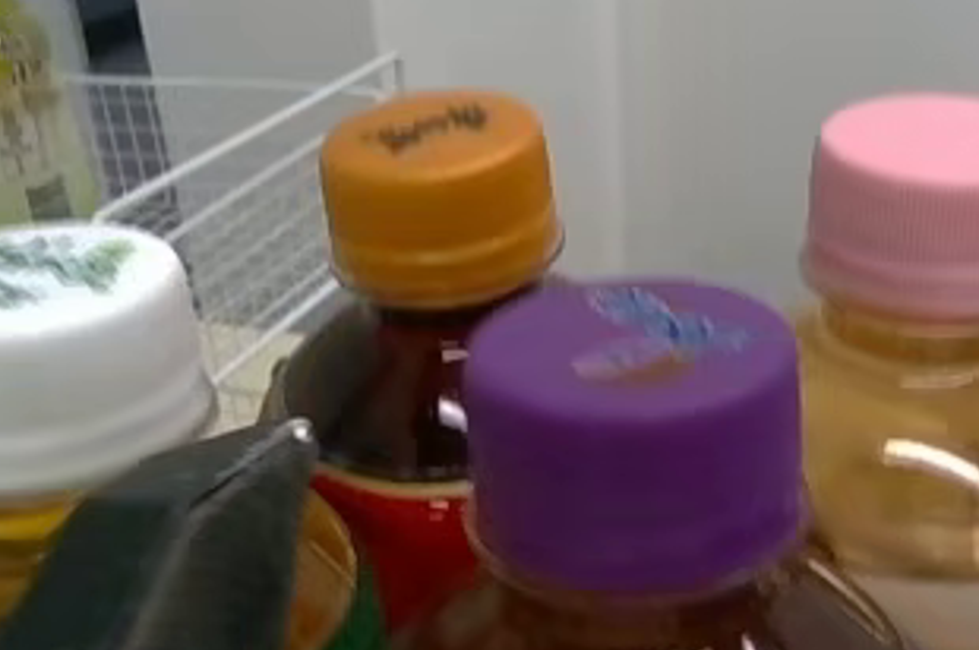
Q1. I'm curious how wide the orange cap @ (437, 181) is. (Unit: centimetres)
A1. 3.0 cm

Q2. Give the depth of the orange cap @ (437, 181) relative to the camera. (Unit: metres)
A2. 0.159 m

